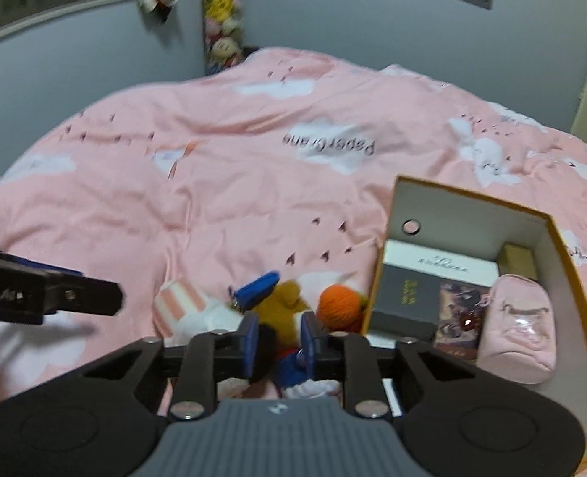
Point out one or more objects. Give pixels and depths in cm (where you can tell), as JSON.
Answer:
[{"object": "open orange box", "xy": [555, 230]}, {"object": "brown doll", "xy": [280, 310], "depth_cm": 24.3}, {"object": "pink pouch", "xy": [516, 331], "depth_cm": 24.6}]

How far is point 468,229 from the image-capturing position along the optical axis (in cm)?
35.8

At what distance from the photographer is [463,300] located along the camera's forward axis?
32.3cm

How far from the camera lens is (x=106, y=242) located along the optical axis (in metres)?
0.278

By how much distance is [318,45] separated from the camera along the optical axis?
179.3 cm

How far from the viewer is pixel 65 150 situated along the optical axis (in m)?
0.426

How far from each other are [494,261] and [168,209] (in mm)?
441

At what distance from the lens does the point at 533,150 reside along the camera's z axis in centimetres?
65.8

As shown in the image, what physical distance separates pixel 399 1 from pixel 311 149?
166.4cm

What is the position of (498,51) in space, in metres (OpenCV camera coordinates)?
(1.285, -1.156, 1.376)

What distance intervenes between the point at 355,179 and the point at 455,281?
240 millimetres

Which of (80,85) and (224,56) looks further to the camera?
(224,56)

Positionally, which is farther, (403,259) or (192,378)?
(403,259)

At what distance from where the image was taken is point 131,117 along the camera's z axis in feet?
1.762

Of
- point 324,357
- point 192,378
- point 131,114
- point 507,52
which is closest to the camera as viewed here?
point 192,378

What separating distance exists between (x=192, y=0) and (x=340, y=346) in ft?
7.442

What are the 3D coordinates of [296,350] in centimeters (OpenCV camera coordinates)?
(0.3, 9.3, 24.8)

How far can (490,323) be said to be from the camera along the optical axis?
0.260 m
